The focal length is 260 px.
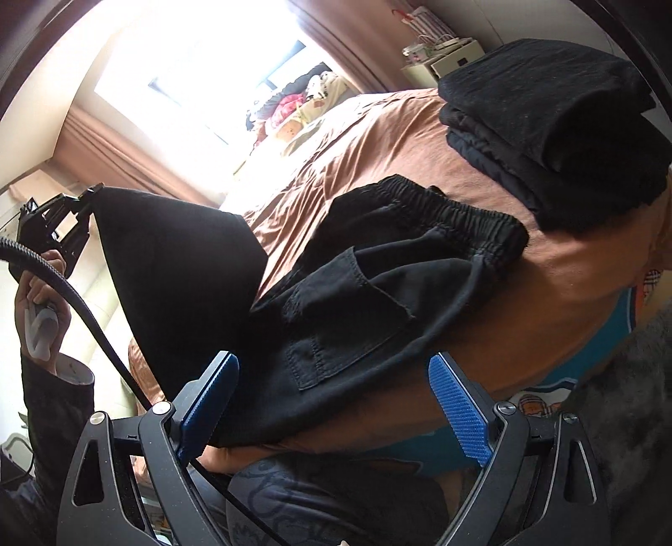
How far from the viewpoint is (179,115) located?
5.828 feet

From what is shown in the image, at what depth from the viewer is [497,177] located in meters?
0.23

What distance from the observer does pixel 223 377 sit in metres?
0.09

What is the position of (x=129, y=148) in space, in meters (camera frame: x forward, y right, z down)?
(1.249, -1.466, -0.981)

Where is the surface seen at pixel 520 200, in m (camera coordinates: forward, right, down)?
(0.200, 0.181, -0.083)

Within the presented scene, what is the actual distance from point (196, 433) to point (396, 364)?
151mm

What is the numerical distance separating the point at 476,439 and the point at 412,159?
0.41 m

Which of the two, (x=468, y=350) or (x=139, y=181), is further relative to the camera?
(x=139, y=181)

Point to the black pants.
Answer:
(360, 303)

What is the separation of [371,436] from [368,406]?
3.0 cm

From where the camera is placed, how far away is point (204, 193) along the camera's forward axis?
5.623 ft

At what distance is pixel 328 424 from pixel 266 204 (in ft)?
2.17

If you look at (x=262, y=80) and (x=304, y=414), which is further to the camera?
(x=262, y=80)

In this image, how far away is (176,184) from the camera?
1550mm

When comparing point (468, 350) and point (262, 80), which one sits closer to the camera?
point (468, 350)

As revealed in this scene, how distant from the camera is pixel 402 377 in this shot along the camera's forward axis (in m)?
0.19

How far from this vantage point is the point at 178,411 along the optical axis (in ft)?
0.22

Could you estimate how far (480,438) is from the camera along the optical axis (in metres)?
0.06
